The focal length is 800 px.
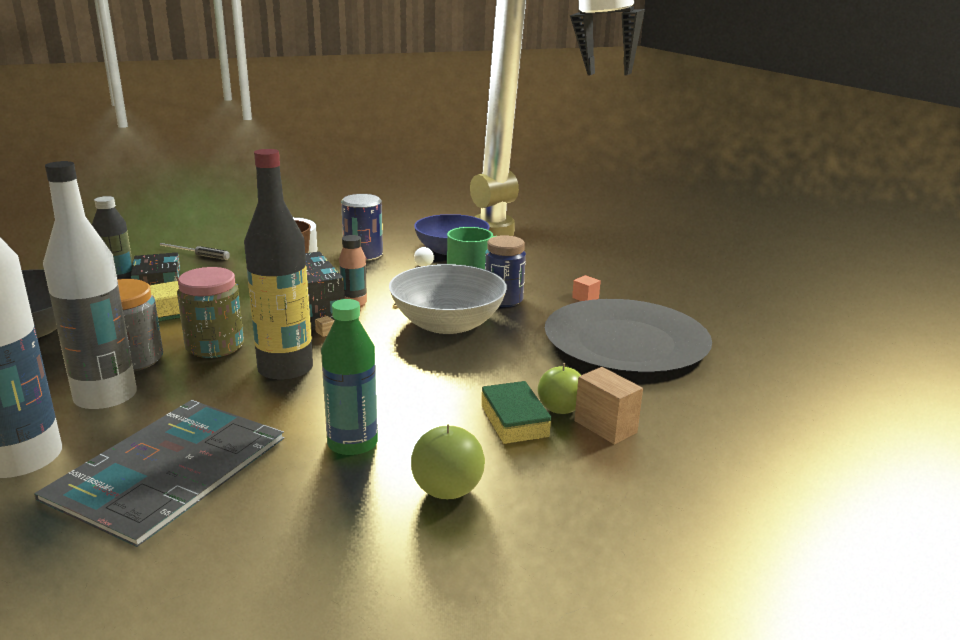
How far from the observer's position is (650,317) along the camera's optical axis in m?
1.276

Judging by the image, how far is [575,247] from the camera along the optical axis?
1592mm

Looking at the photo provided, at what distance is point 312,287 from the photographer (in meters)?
1.207

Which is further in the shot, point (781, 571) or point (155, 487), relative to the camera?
point (155, 487)

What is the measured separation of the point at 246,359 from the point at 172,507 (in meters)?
0.341

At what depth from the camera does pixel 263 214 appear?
1005mm

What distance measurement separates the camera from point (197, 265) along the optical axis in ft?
4.769

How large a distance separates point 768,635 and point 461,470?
1.053ft

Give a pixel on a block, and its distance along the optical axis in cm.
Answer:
(586, 288), 133.4 cm

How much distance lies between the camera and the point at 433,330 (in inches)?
47.30

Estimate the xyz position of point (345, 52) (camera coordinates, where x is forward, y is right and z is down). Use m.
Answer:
(4.213, -0.707, -1.406)

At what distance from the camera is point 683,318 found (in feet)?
4.133

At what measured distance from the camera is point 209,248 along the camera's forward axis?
58.50 inches

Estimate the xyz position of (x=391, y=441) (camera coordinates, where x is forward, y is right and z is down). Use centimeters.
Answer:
(95.6, -10.6, 14.5)

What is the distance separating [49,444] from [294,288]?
333 millimetres

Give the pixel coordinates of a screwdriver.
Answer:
(204, 251)

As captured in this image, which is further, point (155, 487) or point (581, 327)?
point (581, 327)

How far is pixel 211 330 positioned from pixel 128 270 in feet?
1.197

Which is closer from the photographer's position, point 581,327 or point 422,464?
point 422,464
